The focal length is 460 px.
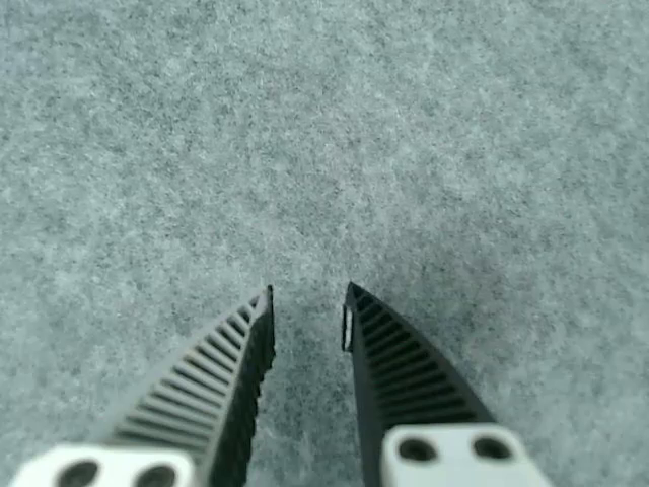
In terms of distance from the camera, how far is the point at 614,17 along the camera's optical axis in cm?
17.8

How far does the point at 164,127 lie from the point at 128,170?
0.02 m

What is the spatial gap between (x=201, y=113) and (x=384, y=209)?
0.241 ft

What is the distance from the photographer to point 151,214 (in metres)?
0.16

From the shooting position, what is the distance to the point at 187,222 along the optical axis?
0.527 feet

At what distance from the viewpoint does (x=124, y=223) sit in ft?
0.52

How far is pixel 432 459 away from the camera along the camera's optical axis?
7.0cm

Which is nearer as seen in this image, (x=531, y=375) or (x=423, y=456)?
(x=423, y=456)

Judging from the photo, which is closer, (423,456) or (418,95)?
(423,456)

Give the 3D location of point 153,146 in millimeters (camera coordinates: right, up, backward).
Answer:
(-57, 31, -160)

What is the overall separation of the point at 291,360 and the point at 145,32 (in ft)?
0.41

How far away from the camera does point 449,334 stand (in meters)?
0.17

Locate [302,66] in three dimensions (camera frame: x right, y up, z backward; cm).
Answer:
(-0.5, 6.1, -16.5)

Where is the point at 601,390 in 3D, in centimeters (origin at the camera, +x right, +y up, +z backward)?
(10.7, -5.7, -17.4)

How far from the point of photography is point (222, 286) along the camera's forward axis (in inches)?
6.36

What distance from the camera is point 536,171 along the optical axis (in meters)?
0.17

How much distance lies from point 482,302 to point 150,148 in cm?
12.9

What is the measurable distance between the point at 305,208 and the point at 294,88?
0.04 meters

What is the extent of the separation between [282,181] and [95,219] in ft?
0.21

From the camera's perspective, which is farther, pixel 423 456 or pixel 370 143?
pixel 370 143

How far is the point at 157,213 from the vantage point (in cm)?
15.9
